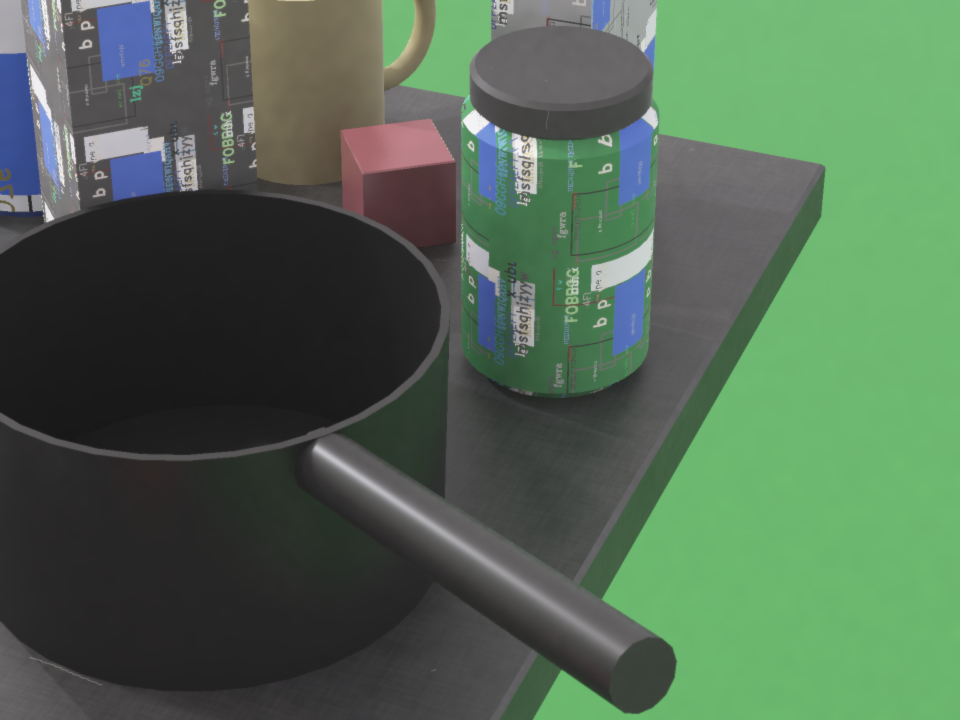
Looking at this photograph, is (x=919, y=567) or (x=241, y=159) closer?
(x=241, y=159)

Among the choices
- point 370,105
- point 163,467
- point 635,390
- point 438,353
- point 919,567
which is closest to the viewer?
point 163,467

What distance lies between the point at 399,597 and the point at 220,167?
0.179 metres

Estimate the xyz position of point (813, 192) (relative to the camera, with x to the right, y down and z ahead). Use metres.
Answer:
(0.149, -0.075, 1.111)

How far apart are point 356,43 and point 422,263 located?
9.44 inches

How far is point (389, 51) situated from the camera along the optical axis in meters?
3.021

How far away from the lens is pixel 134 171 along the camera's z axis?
899 millimetres

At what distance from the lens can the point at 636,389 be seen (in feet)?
3.179

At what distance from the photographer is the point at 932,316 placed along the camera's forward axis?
252.0cm

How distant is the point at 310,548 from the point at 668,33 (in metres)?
2.332

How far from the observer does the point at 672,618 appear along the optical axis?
211.5 centimetres

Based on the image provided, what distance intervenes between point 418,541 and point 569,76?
0.828 ft

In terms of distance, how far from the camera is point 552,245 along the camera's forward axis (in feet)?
3.017

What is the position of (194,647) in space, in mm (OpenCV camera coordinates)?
(-93, 93, 808)

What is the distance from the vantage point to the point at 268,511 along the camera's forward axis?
2.567ft

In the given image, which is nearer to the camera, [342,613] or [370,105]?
[342,613]

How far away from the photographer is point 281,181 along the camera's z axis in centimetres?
110.5

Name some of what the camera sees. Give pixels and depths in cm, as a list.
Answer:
- pot (261,526): 78.5 cm
